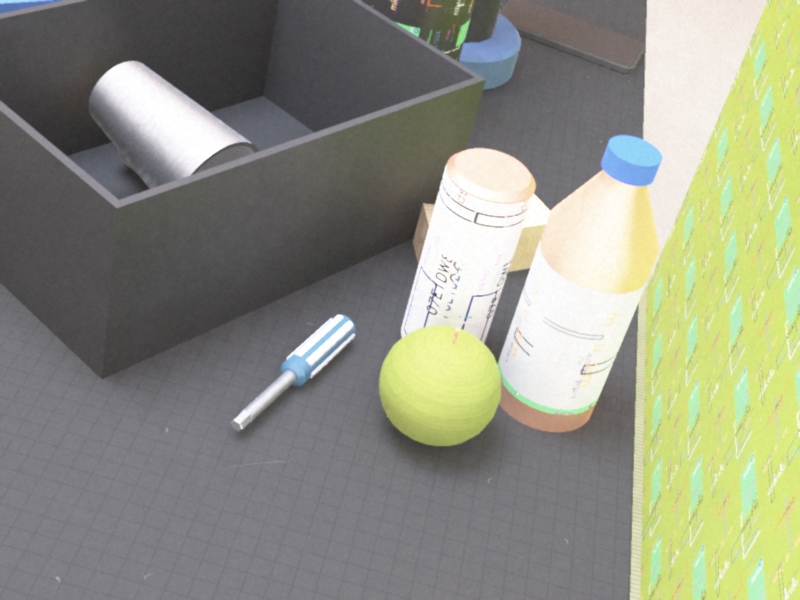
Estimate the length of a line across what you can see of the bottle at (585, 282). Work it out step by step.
Actual size ≈ 6.3 cm
Endpoints: (533, 262), (637, 303)
Size in the image = √((637 − 533)² + (303 − 262)²) = 112 px
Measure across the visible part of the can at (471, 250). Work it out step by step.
Actual size ≈ 5.2 cm
Endpoints: (426, 237), (510, 261)
Size in the image = √((510 − 426)² + (261 − 237)²) = 87 px
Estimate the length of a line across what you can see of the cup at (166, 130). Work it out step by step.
Actual size ≈ 5.5 cm
Endpoints: (137, 172), (190, 99)
Size in the image = √((190 − 137)² + (172 − 99)²) = 90 px
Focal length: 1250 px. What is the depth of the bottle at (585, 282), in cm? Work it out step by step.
Distance = focal length × actual size / size in the image = 1250 × 6.3 / 112 = 70.3 cm
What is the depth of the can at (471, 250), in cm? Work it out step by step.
Distance = focal length × actual size / size in the image = 1250 × 5.2 / 87 = 74.7 cm
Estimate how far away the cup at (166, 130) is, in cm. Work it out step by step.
Distance = focal length × actual size / size in the image = 1250 × 5.5 / 90 = 76.4 cm
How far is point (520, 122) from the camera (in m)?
1.053
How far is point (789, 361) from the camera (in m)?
1.406
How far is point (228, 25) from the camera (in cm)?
91.7
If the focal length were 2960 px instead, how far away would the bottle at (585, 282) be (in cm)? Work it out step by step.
Distance = focal length × actual size / size in the image = 2960 × 6.3 / 112 = 166.5 cm
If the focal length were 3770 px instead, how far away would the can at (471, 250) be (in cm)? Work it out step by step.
Distance = focal length × actual size / size in the image = 3770 × 5.2 / 87 = 225.3 cm
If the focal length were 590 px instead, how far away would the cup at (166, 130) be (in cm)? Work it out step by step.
Distance = focal length × actual size / size in the image = 590 × 5.5 / 90 = 36.1 cm
